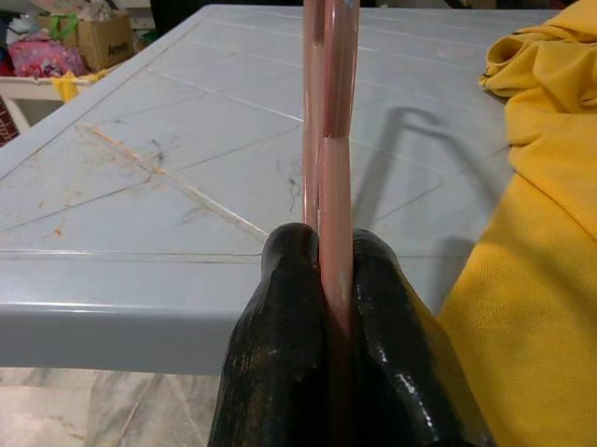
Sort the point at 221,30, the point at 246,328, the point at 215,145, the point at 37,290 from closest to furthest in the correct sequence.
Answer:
1. the point at 246,328
2. the point at 37,290
3. the point at 215,145
4. the point at 221,30

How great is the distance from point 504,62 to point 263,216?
27.6 centimetres

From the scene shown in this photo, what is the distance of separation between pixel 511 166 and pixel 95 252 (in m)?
0.24

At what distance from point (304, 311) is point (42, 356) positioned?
0.15 metres

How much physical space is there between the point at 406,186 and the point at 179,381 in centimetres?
92.7

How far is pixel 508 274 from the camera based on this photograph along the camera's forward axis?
0.505ft

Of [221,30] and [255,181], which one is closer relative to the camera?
[255,181]

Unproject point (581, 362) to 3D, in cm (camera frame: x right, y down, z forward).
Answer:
(9.8, 4.8, 13.0)

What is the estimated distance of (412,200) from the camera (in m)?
0.20

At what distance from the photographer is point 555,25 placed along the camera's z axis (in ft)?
0.97

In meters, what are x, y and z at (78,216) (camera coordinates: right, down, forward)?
(-0.113, -0.004, 0.193)

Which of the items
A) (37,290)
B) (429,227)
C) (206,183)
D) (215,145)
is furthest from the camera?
(215,145)

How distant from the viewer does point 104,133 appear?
27.6cm

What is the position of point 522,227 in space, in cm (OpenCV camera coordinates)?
(10.5, 0.2, 17.6)

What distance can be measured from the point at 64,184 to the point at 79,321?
0.11 m

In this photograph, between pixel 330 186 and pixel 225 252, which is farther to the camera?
pixel 225 252

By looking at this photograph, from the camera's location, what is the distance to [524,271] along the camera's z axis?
6.07 inches

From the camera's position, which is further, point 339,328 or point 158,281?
point 158,281

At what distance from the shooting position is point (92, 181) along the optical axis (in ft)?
0.73

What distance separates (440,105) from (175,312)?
273mm

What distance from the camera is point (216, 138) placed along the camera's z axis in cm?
26.6

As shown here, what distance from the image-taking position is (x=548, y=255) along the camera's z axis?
0.521 feet

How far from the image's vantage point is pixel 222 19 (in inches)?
26.40
